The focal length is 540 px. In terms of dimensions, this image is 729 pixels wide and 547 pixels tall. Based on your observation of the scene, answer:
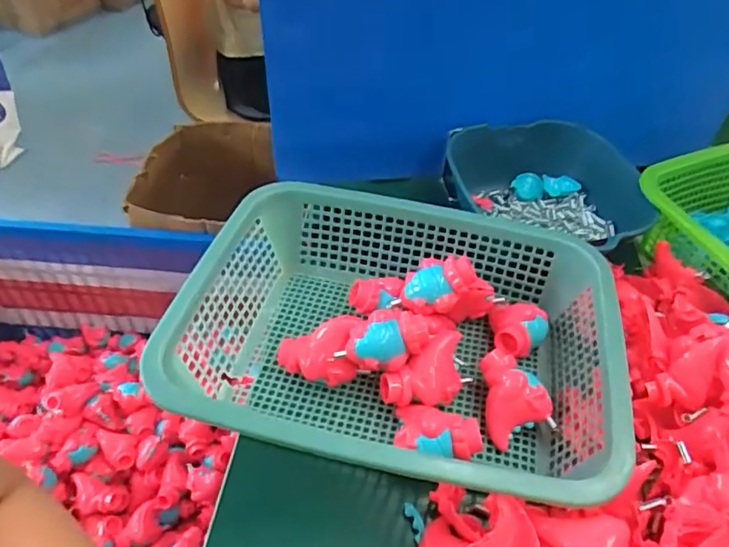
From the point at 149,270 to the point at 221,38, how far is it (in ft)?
1.733

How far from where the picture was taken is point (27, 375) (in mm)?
1120

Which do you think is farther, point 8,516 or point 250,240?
point 250,240

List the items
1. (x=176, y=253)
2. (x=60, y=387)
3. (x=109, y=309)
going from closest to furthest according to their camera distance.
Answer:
(x=60, y=387) < (x=176, y=253) < (x=109, y=309)

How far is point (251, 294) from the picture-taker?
1.696 feet

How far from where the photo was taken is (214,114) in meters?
1.251

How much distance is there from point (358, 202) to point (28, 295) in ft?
3.012

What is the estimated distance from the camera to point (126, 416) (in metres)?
0.927

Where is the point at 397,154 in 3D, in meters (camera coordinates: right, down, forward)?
(0.041, -0.148, 0.661)

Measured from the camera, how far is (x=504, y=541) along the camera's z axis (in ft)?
1.112

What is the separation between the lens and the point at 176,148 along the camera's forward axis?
4.220 ft

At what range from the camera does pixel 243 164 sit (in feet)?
4.257

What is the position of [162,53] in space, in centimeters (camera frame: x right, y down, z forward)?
(-70.8, -77.4, 191.9)

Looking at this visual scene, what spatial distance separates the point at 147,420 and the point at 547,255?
0.727 meters

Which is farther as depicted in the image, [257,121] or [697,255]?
[257,121]

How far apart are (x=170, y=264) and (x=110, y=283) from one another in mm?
146

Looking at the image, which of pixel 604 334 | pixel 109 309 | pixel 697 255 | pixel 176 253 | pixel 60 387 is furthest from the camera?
pixel 109 309

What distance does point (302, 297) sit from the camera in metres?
0.553

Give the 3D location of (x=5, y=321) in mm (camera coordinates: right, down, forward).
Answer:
(-761, 102, 1187)

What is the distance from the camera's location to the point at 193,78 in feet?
3.973

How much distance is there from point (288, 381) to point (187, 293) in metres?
0.121

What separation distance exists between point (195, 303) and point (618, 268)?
0.426 meters

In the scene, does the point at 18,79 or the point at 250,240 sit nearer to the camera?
the point at 250,240
